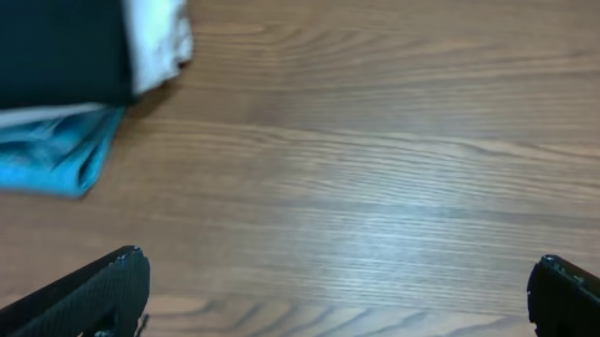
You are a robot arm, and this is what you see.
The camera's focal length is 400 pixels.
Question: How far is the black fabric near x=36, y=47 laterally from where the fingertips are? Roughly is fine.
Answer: left 8 inches

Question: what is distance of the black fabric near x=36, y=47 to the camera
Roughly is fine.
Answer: 11 inches

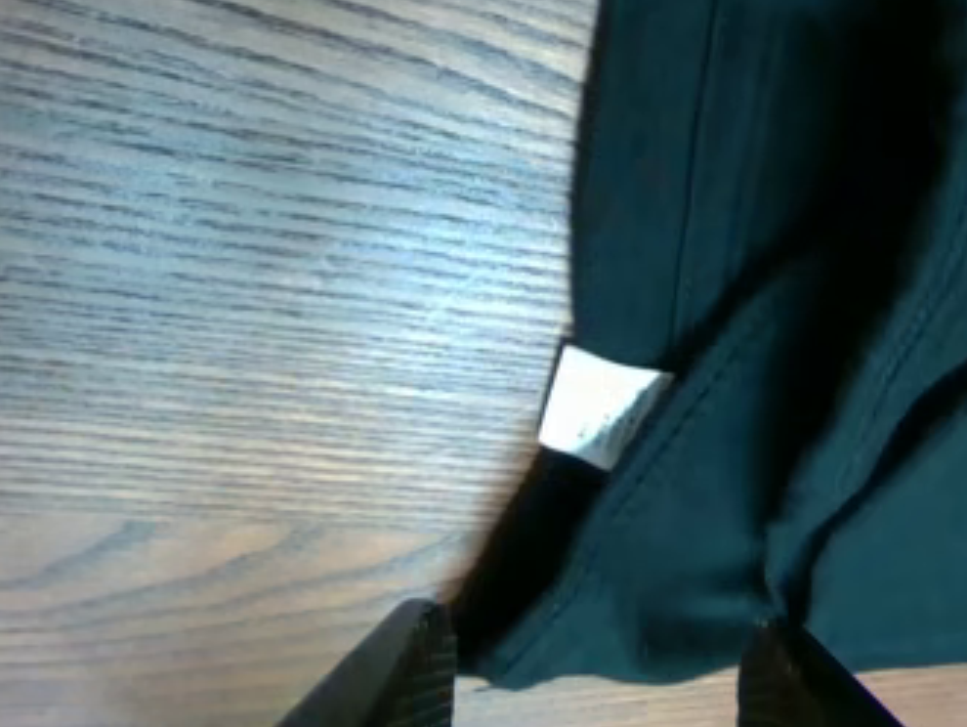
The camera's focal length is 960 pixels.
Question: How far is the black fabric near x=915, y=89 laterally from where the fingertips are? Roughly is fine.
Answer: right 2 inches

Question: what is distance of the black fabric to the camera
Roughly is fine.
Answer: 5 inches

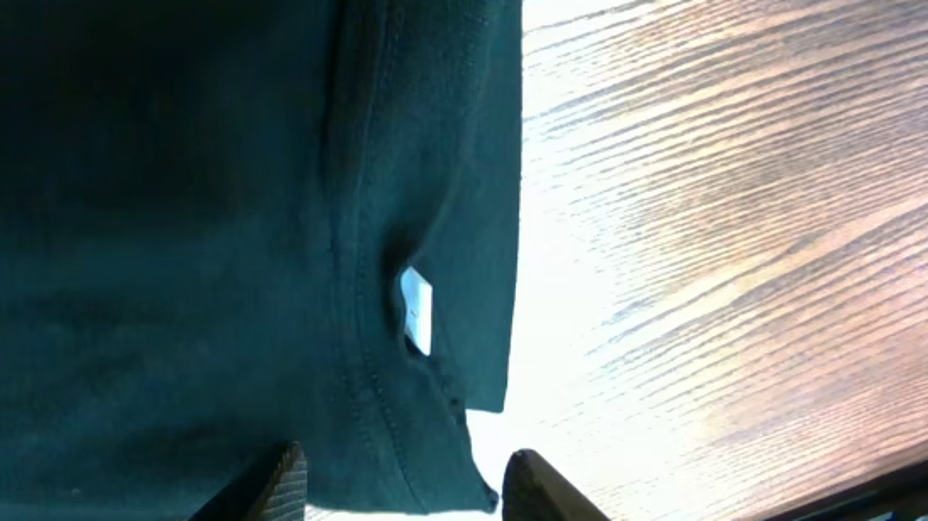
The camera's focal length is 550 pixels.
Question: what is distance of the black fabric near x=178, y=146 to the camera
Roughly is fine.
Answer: 6 inches

